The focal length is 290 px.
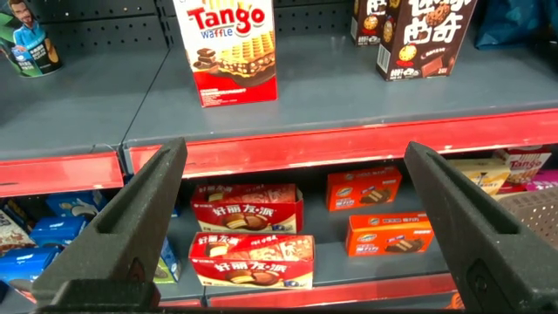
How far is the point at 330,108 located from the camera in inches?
13.49

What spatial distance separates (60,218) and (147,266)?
0.671m

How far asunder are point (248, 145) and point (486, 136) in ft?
0.911

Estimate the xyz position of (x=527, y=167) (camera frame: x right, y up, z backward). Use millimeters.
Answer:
(604, -27, -697)

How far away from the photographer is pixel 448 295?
630 mm

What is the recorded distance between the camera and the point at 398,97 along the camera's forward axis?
0.358 m

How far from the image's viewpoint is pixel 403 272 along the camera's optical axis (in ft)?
1.980

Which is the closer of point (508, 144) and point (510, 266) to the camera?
point (510, 266)

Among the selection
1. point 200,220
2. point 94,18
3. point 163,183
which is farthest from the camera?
point 200,220

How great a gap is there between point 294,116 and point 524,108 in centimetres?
26.9

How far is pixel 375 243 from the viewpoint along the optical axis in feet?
2.004

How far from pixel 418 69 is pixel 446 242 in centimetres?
34.5

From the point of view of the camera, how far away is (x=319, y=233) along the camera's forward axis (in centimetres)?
68.2

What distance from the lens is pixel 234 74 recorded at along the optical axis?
13.13 inches

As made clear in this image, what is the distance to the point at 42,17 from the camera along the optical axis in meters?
0.477

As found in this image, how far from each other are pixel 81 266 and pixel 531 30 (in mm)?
595

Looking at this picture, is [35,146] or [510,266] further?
[35,146]

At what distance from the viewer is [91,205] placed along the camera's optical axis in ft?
2.139

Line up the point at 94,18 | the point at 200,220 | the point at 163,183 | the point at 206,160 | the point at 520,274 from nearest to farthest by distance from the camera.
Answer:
the point at 520,274
the point at 163,183
the point at 206,160
the point at 94,18
the point at 200,220

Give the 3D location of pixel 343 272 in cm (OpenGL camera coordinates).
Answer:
(13.6, -24.9, -61.1)

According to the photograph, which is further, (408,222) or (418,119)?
(408,222)

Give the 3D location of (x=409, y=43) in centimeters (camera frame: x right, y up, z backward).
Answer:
(16.2, 14.0, -35.5)

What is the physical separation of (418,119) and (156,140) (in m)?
0.300
